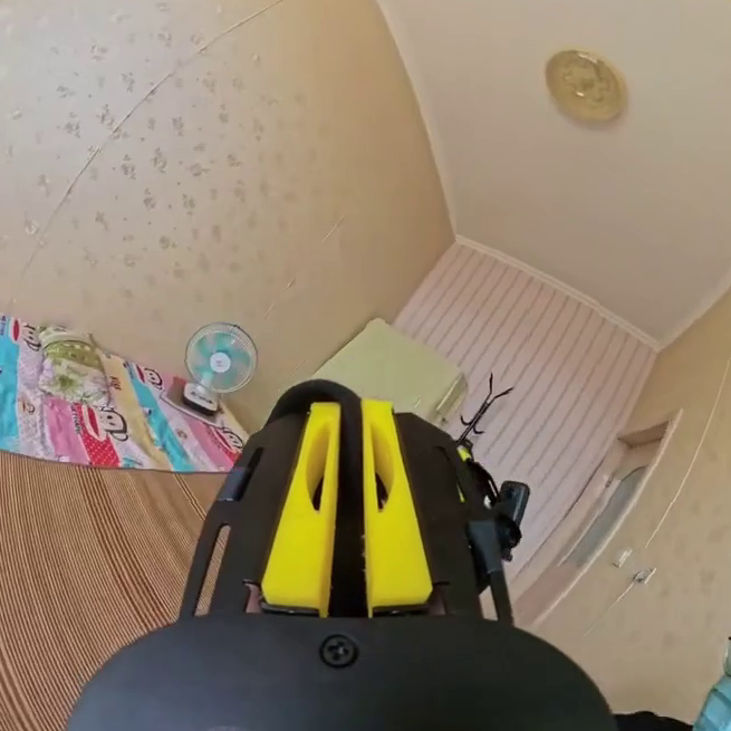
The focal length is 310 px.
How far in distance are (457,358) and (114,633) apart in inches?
108.45

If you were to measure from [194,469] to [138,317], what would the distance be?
0.867 metres

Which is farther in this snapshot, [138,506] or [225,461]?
[225,461]

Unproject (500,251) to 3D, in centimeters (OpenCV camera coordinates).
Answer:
(131.6, -114.0, 286.0)

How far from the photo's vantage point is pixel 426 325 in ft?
9.467

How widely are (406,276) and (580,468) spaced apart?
223.5cm

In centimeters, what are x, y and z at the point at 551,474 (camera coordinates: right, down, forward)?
(151.1, 83.3, 217.0)

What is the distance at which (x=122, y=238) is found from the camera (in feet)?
3.682

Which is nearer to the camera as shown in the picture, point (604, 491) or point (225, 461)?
point (225, 461)

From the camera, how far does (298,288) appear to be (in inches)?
81.16

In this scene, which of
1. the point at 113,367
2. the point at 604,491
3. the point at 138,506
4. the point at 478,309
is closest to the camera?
the point at 138,506

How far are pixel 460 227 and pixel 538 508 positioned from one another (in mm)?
2643

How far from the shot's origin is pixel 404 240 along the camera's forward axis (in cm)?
258.0

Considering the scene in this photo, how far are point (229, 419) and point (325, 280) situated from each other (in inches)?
45.39

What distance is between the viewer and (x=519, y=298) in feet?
8.917

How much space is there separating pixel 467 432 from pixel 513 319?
1133 millimetres

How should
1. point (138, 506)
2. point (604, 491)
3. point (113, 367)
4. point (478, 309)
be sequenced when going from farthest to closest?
point (478, 309) → point (604, 491) → point (113, 367) → point (138, 506)

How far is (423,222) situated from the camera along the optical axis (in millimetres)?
2634

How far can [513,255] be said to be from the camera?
276.5cm

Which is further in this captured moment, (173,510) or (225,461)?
(225,461)

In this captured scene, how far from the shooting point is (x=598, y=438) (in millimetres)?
2147

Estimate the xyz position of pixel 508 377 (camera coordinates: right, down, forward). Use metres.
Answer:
(1.214, 0.081, 2.524)

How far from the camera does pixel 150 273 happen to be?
130.5 centimetres
